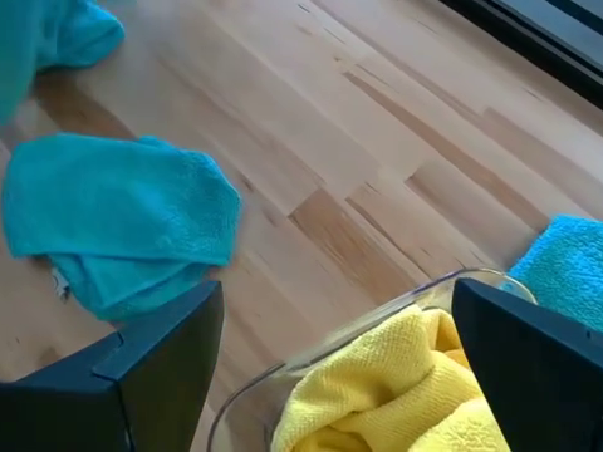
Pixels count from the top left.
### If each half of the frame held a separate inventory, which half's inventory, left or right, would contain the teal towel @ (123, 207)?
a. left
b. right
a

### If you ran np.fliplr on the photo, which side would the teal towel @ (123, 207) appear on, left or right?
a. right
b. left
a

